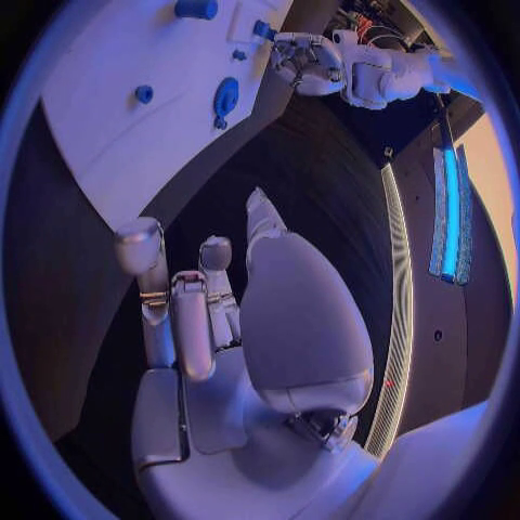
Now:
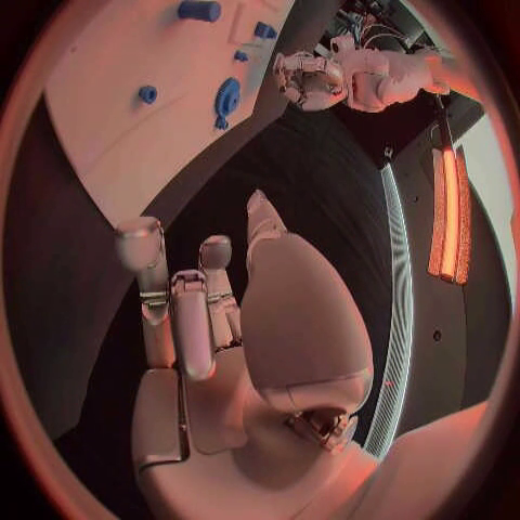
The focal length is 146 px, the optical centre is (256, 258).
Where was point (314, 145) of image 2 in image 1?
[314, 145]
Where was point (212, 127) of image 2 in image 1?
[211, 127]
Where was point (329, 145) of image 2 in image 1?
[329, 145]
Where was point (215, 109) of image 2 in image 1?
[213, 109]
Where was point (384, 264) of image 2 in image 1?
[384, 264]
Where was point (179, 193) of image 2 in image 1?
[178, 193]
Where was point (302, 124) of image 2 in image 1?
[302, 123]
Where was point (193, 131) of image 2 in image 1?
[192, 131]
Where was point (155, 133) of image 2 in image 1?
[153, 134]
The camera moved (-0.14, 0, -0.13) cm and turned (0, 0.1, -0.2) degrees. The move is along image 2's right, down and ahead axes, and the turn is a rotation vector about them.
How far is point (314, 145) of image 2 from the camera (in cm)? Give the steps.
In image 1: (314, 145)
Lens distortion: too large to triangulate
Estimated depth ≈ 114.7 cm
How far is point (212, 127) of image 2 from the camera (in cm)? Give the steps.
In image 1: (211, 127)
Lens distortion: too large to triangulate
Estimated depth ≈ 23.2 cm
